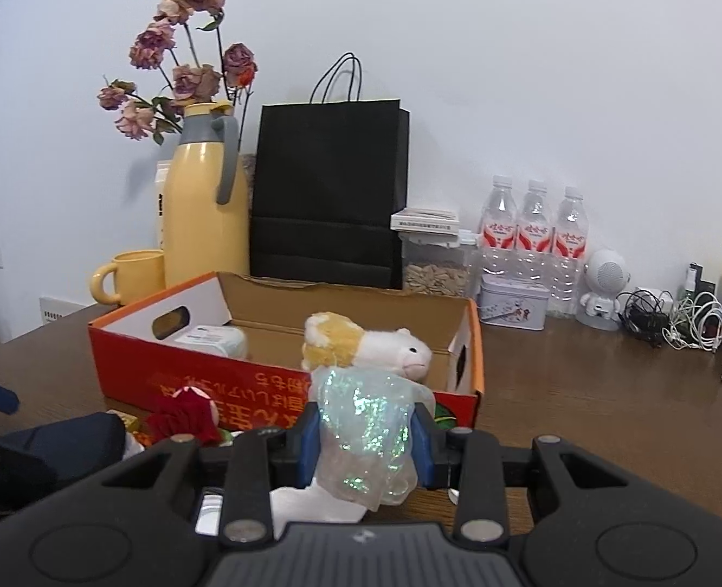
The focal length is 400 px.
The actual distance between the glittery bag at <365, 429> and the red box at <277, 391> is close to 6.0 inches.
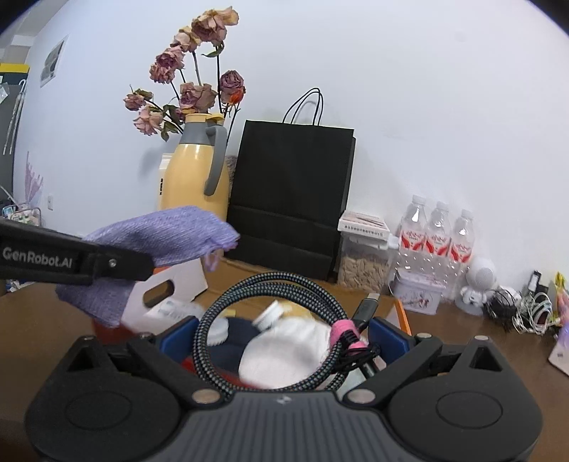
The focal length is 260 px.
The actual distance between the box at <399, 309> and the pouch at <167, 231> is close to 11.8 inches.
